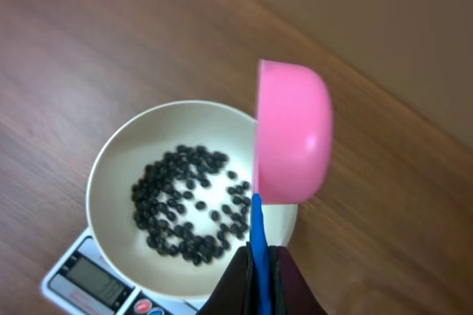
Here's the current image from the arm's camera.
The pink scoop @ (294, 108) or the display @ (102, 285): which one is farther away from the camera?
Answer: the display
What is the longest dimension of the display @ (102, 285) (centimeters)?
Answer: 5.0 centimeters
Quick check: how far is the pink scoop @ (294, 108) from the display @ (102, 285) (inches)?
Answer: 10.3 inches
